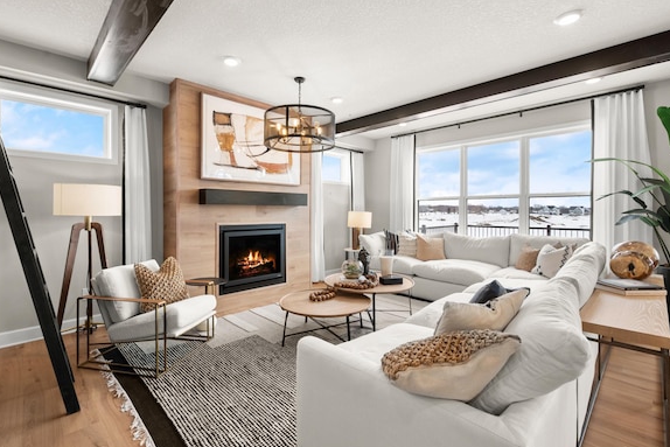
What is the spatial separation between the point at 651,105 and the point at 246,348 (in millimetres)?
4929

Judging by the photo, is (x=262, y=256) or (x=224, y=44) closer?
(x=224, y=44)

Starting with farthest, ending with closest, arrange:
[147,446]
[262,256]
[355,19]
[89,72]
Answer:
1. [262,256]
2. [89,72]
3. [355,19]
4. [147,446]

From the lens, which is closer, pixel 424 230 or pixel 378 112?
pixel 378 112

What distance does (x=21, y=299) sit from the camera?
2.95m

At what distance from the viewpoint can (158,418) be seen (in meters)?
1.88

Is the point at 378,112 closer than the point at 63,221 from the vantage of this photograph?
No

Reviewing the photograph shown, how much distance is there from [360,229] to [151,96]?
378cm

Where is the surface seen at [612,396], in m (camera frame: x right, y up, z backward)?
(1.72, -1.07, -2.20)

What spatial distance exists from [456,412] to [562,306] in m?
0.59

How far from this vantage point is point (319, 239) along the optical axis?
17.9ft

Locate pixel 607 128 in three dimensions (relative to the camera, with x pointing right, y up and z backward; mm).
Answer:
(3136, 1095, -4028)

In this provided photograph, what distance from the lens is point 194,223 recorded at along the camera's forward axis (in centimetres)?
365

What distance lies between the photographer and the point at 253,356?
2691 mm

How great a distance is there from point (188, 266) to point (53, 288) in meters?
1.21

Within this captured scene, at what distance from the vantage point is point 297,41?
2765 mm

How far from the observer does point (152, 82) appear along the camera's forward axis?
11.6 feet

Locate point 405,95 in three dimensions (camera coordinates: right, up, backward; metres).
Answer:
(0.85, 1.56, -4.12)

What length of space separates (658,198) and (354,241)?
400 centimetres

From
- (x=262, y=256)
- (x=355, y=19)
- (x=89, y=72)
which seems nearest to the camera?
(x=355, y=19)

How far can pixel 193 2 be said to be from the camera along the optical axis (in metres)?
2.24

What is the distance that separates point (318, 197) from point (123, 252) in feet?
9.04

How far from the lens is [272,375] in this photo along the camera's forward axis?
7.82ft
